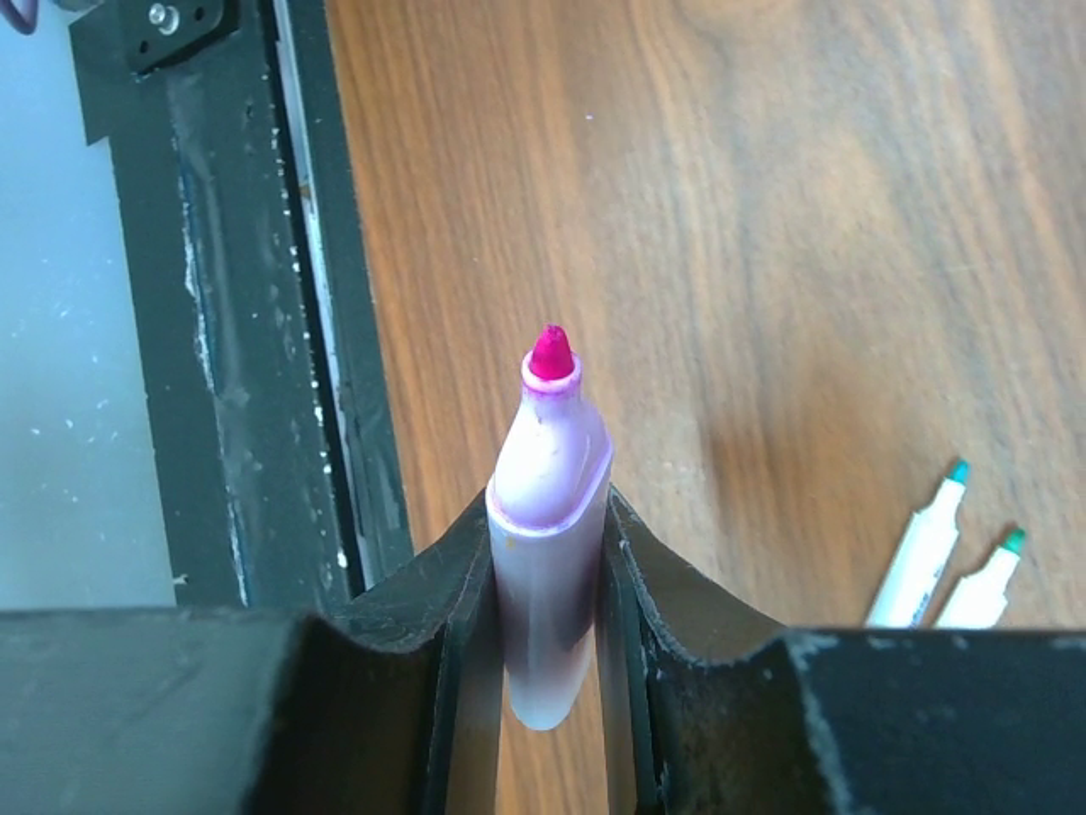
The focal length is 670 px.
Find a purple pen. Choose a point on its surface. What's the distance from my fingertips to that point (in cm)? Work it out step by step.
Where the fingertips would meet: pixel (550, 498), depth ≈ 14.9 cm
Purple pen: pixel (552, 474), depth ≈ 9.1 cm
Ahead = object depth - fingertip depth = 9.1 - 14.9 = -5.8 cm
Right of the fingertips ≈ 0.1 cm
Down from the fingertips ≈ -1.0 cm
Straight-line distance = √(ahead² + right² + down²) = √((-5.8)² + 0.1² + (-1.0)²) = 5.9 cm
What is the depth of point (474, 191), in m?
0.27
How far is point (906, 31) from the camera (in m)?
0.20
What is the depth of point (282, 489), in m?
0.31
